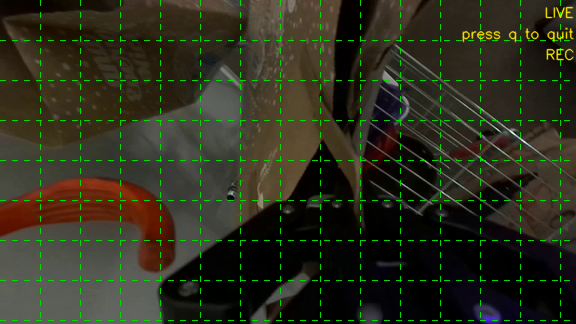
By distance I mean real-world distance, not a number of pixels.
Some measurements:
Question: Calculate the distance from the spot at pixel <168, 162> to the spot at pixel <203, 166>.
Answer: 96mm

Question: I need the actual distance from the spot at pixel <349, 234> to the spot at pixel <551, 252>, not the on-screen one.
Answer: 61mm

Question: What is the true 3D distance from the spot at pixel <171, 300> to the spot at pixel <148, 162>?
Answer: 735mm

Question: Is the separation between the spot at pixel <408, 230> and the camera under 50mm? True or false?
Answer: false

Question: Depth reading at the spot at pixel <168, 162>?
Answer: 801mm

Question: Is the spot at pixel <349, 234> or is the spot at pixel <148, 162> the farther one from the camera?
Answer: the spot at pixel <148, 162>

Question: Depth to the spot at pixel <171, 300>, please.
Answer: 80mm

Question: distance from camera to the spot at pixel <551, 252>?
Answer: 100mm

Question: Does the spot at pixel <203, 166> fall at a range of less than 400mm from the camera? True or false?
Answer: false

